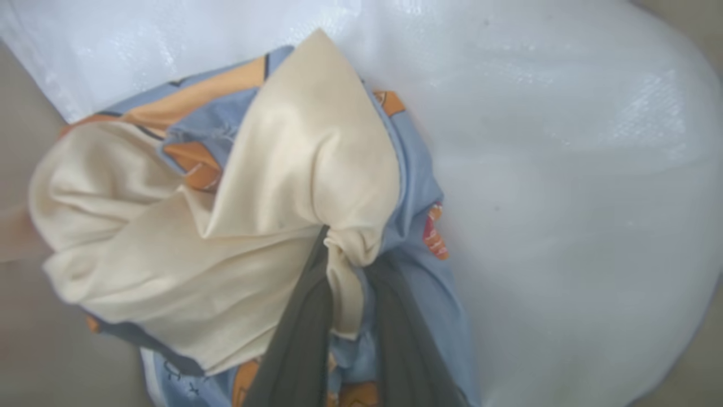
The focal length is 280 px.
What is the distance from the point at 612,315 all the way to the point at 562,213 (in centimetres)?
8.4

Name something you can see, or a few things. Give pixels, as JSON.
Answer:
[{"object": "soft blue clothes", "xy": [294, 147]}]

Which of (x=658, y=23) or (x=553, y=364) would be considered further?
(x=553, y=364)

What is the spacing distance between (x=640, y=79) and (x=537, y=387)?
22.6 cm

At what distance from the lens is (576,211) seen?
0.182 meters

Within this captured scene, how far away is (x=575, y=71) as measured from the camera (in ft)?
0.543

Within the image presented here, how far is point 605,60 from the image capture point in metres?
0.163

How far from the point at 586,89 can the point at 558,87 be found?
1.8 cm

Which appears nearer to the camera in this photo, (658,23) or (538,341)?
(658,23)

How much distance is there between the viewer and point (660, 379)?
0.607 ft

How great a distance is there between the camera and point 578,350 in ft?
0.645

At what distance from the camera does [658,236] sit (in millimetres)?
173

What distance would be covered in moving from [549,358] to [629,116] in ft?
0.580

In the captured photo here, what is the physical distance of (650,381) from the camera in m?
0.187

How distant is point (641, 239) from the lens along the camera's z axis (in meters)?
0.176

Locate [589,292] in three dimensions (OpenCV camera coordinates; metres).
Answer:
(0.162, 0.067, 0.189)

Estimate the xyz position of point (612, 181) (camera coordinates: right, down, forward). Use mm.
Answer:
(164, -9, 174)
